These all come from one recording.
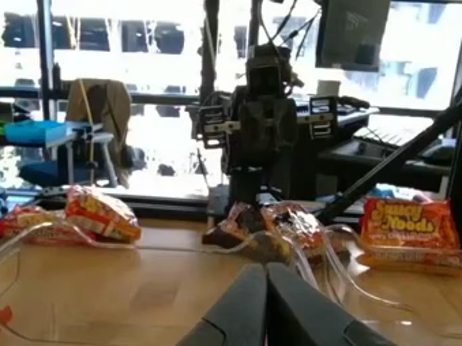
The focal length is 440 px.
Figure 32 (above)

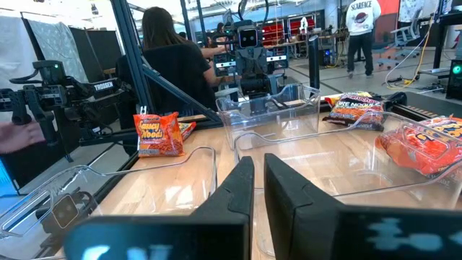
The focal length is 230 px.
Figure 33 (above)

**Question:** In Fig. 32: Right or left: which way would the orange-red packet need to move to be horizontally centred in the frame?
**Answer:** left

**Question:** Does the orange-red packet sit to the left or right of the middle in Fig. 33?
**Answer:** left

